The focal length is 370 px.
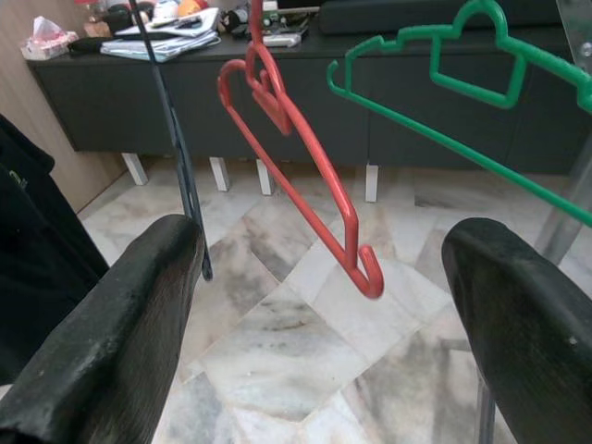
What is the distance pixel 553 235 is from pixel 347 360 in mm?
602

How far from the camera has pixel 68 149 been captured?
1.292 m

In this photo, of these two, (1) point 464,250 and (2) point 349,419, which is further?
(2) point 349,419

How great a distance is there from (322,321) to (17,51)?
1.209 meters

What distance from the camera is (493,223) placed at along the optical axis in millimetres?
92

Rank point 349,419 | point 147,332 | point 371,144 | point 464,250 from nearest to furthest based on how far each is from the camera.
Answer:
1. point 147,332
2. point 464,250
3. point 349,419
4. point 371,144

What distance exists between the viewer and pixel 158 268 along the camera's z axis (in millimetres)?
72

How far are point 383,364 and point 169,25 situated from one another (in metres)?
1.107

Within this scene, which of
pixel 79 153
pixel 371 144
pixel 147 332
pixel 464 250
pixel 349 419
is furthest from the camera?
pixel 79 153

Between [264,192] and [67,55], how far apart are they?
74.1cm

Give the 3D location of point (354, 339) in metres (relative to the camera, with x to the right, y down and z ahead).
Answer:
(0.128, 0.263, 0.857)

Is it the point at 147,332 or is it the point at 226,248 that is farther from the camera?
the point at 226,248

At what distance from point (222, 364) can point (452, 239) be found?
83.6 centimetres

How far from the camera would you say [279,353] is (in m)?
0.848

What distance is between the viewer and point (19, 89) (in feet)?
3.724

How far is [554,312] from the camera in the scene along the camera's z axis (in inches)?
2.44

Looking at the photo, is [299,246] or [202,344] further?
[299,246]

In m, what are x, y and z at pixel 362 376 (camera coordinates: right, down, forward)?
(0.134, 0.322, 0.793)

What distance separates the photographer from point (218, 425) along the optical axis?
2.446 ft

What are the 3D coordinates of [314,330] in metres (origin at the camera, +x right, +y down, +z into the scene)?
(0.037, 0.248, 0.883)

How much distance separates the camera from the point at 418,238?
107.8 centimetres

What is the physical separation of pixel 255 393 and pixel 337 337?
0.219 m

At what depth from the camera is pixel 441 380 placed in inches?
30.48
